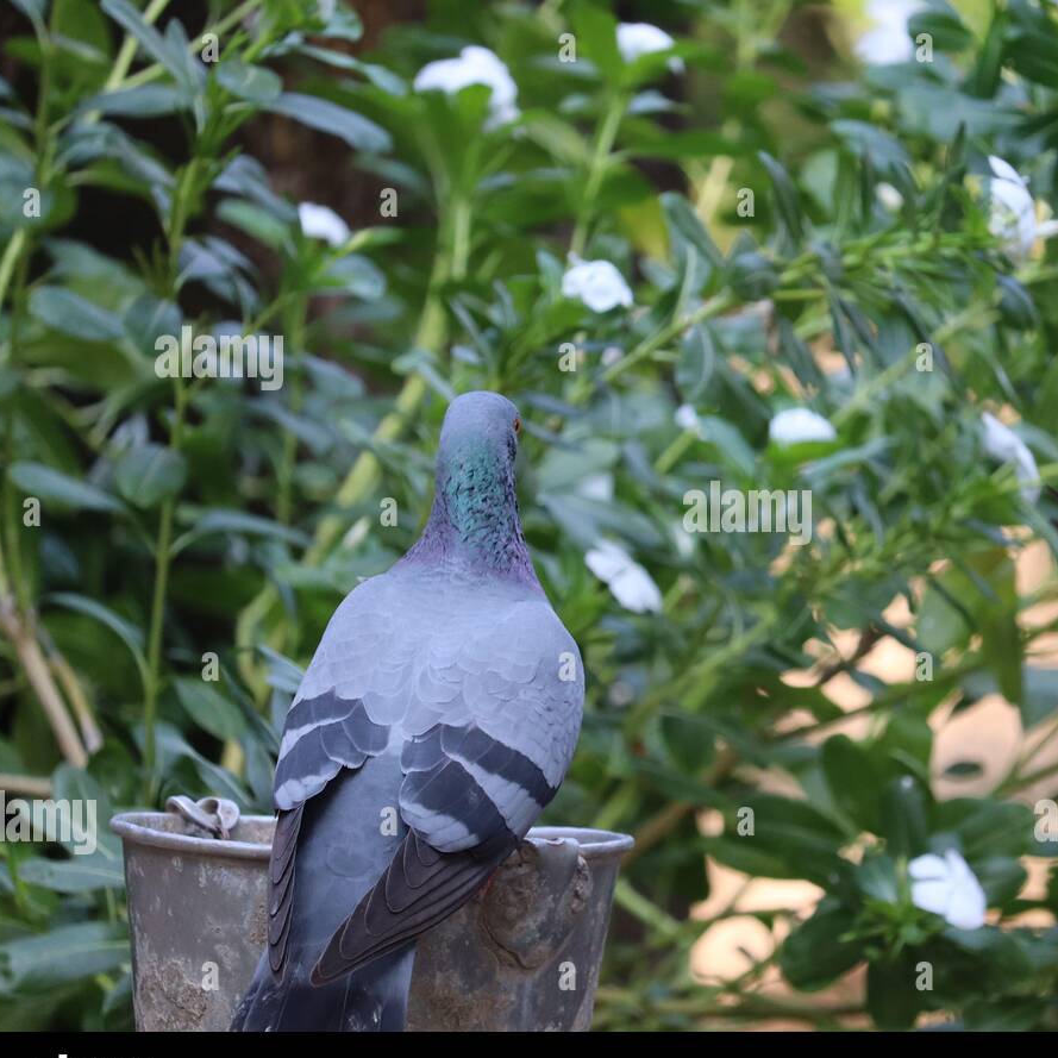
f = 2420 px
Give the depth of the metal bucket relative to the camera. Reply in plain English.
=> Along the camera's viewing axis, the metal bucket is 1.11 m out.
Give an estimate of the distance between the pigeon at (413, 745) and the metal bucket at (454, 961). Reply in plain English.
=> The metal bucket at (454, 961) lies at a distance from the pigeon at (413, 745) of about 0.11 m.
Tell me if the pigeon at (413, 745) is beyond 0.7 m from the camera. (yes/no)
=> yes
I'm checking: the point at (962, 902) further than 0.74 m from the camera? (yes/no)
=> yes
